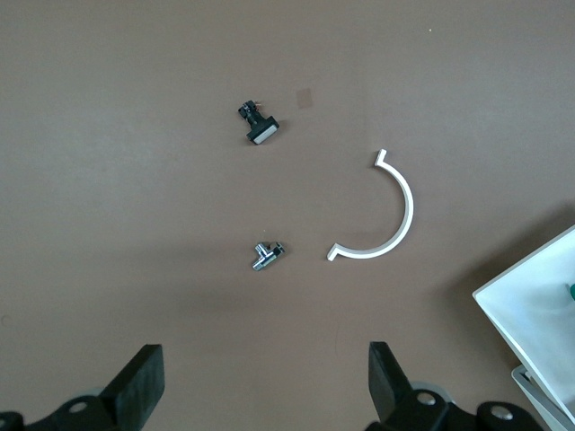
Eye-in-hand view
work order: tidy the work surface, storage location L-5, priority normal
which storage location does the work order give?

the storage location is L-5.

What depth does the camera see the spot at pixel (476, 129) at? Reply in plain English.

Somewhere near 0.536 m.

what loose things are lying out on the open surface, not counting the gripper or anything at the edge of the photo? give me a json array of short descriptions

["small black part with a pale flat face", "small shiny metal fitting", "white curved piece"]

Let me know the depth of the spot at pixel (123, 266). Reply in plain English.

The spot at pixel (123, 266) sits about 0.618 m away.

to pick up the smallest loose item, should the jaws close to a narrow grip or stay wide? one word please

narrow

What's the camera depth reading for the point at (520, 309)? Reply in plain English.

Its depth is about 0.518 m.

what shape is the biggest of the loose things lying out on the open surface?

it's a curved arc, like a backwards c with short bent ends.

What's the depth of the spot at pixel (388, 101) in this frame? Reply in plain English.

Somewhere near 0.543 m.

